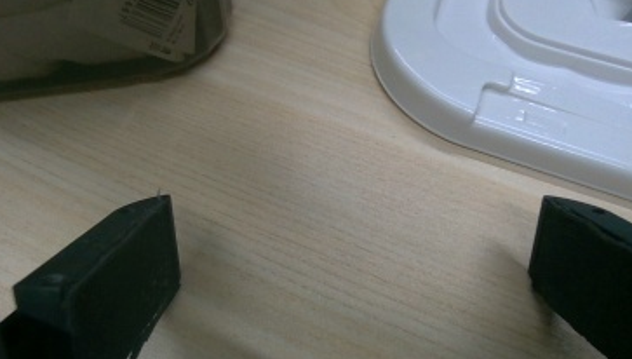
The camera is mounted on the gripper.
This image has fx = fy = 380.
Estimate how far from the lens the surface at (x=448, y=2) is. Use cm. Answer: 12.8
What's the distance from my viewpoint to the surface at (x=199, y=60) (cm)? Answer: 13.3
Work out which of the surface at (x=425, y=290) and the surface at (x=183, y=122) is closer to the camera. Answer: surface at (x=425, y=290)
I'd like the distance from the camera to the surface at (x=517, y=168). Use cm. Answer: 11.2
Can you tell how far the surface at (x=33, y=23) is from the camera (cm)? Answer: 10.3
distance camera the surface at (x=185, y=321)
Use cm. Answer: 9.3
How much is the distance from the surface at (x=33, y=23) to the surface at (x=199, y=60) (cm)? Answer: 4.7
